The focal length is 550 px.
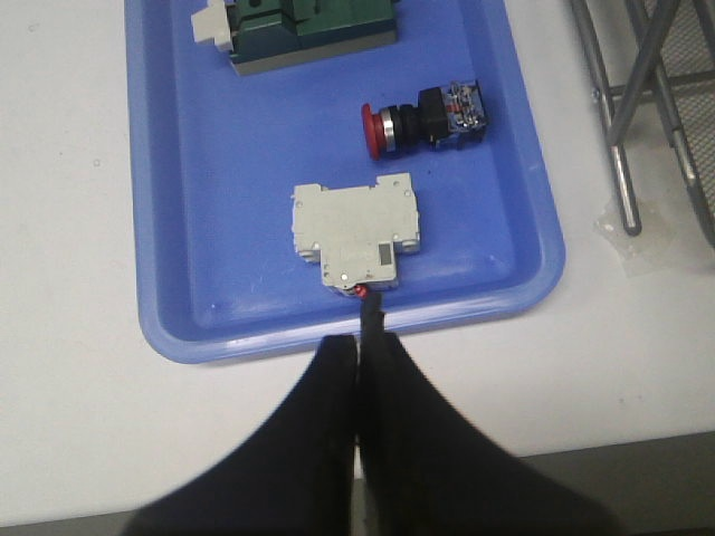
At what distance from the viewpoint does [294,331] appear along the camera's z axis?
1.055 feet

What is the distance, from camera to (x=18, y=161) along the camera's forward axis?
400 millimetres

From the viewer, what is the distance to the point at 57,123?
403 millimetres

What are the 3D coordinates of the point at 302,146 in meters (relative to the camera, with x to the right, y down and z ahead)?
(-0.038, -0.067, 0.374)

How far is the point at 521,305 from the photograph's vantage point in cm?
30.8

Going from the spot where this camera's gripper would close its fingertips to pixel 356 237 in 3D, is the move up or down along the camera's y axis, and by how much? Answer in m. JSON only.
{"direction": "up", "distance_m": 0.038}

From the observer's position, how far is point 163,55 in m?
0.390

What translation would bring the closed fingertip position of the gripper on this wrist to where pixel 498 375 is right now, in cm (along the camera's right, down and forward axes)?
(8.3, 4.4, 21.0)

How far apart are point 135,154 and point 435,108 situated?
193 millimetres

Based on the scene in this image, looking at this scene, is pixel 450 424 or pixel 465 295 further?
pixel 465 295

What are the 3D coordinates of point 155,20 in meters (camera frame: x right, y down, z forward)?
(-0.142, -0.158, 0.391)

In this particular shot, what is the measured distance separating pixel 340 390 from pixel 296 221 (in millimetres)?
244

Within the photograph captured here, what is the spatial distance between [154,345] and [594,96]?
0.310 m

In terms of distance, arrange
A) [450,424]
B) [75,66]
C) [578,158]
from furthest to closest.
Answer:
[75,66] > [578,158] > [450,424]

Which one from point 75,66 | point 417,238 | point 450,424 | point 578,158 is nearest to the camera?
point 450,424

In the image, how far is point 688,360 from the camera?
31.9cm

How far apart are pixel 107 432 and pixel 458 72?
325mm

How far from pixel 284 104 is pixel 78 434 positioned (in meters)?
0.252

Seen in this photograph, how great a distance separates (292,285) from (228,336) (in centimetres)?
5.1

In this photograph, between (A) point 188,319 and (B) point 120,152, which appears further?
(B) point 120,152

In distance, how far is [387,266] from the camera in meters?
0.314

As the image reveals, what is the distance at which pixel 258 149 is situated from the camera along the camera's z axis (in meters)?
0.377

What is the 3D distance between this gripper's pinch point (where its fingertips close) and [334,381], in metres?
0.029

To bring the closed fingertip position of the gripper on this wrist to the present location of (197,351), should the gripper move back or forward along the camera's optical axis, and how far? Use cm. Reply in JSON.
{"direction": "forward", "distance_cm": 20.7}

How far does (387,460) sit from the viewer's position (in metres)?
0.072

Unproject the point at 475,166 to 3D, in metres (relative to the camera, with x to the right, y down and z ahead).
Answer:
(0.076, -0.051, 0.356)

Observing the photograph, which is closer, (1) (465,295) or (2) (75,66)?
(1) (465,295)
